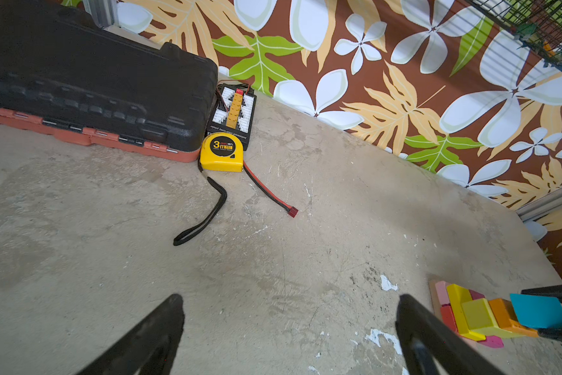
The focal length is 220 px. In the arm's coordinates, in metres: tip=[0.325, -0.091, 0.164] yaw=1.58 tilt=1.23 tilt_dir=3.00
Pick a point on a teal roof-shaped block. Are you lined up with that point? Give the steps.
Teal roof-shaped block: at (539, 310)
Spot straight below the gripper: (223, 354)
Offset right in the image: about 0.306 m
Offset up in the image: about 0.032 m
Image right, in the arm's axes = (cos(yaw), sin(yaw)) = (cos(1.58), sin(1.58)) = (-0.009, 1.000)
Image up, in the arm's axes = (-sin(yaw), cos(yaw)) = (-1.000, -0.009)
Move = offset right * image right + offset up * image up = 0.306 * (-0.009, 1.000) + 0.032 * (-1.000, -0.009) = (-0.035, 0.306) m
New position = tip + move = (0.325, -0.091) + (-0.035, 0.306) = (0.290, 0.215) m
Distance to move = sqrt((-0.035)^2 + 0.306^2) = 0.308 m
Lined up (within 0.02 m)? 0.308 >= 0.02, so no
